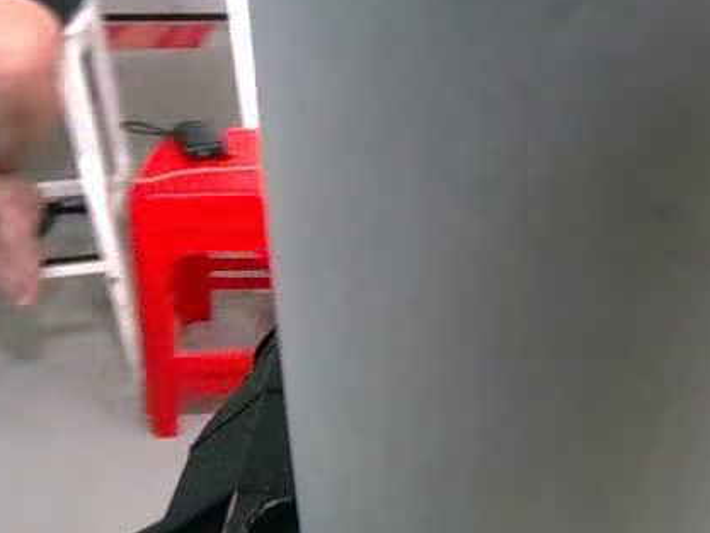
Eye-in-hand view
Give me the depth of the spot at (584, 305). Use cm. About 4 centimetres.
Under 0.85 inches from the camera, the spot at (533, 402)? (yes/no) No.
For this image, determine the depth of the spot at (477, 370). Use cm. About 5 centimetres.
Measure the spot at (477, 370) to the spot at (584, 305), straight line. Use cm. About 1 centimetre.
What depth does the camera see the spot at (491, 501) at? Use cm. About 6 centimetres.
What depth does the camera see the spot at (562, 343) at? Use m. About 0.05 metres.
